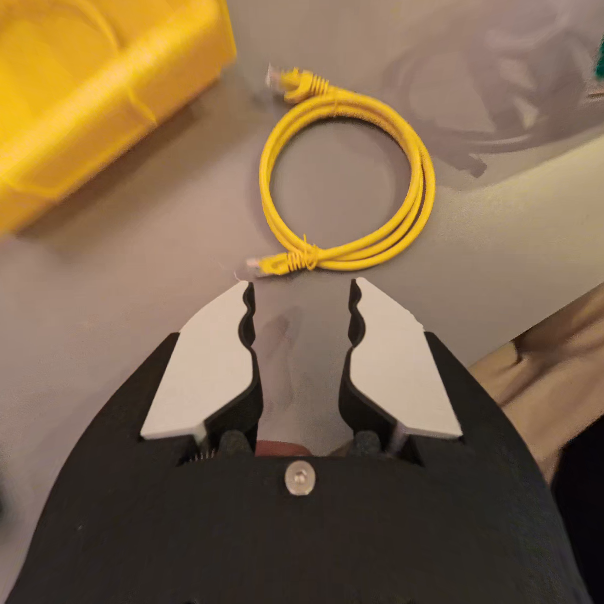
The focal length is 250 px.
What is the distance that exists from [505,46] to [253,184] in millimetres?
198

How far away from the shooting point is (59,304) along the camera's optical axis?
18.0 centimetres

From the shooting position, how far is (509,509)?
48 mm

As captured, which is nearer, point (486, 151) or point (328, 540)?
point (328, 540)

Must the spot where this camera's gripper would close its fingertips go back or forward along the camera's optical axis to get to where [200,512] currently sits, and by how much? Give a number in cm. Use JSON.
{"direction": "back", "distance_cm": 9.8}

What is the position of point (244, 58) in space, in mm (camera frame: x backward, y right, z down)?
(-175, -39, -167)

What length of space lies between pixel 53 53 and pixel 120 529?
0.278 metres

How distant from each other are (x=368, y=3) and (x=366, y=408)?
0.257 m

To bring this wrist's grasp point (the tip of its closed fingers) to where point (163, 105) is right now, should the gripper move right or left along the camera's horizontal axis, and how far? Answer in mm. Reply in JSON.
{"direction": "left", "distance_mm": 79}

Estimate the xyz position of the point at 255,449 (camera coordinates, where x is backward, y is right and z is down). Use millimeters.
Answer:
(-183, -34, 107)

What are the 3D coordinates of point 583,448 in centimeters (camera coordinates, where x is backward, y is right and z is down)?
(-17.6, 19.6, 10.2)

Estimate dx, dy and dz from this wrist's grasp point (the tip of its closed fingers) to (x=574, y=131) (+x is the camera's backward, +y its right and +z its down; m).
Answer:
(-0.034, 0.190, -0.109)

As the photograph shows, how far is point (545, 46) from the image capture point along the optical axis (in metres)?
0.174

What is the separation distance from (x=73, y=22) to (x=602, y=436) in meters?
0.451

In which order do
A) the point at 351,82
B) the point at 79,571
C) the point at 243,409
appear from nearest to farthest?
the point at 79,571
the point at 243,409
the point at 351,82

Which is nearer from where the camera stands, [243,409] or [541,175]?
[243,409]

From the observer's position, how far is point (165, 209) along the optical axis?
17.8cm

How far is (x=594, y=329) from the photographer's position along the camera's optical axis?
217 mm

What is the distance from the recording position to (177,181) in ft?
0.582

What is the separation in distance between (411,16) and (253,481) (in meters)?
0.275

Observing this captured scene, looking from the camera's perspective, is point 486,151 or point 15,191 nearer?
point 15,191

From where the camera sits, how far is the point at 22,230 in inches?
6.98

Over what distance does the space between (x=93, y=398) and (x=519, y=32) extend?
1.292ft

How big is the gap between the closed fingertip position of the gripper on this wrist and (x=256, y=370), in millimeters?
75

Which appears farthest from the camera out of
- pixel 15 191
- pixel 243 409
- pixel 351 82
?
pixel 351 82

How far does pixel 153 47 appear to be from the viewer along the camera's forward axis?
123 millimetres

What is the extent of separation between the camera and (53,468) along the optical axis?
18.5 centimetres
